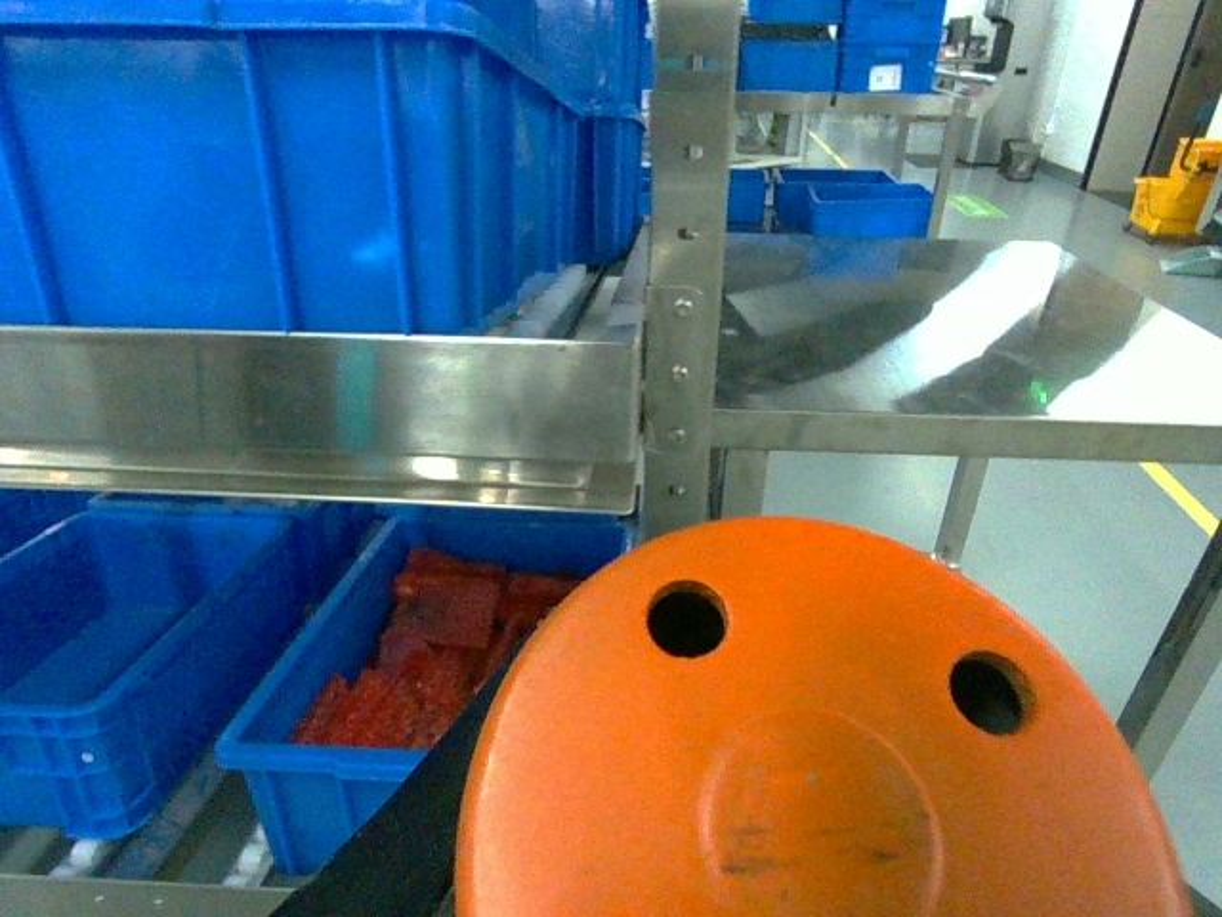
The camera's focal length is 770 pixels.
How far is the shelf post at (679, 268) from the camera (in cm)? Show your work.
Real span ≈ 4.9 cm
Edge pixels: (647, 267), (722, 270)
Span in pixels = √((722 − 647)² + (270 − 267)²) = 75 px
Distance = focal length × real span / span in pixels = 770 × 4.9 / 75 = 50.3 cm
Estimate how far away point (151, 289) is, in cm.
41.4
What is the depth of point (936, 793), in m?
0.073
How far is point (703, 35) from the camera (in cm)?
44.4
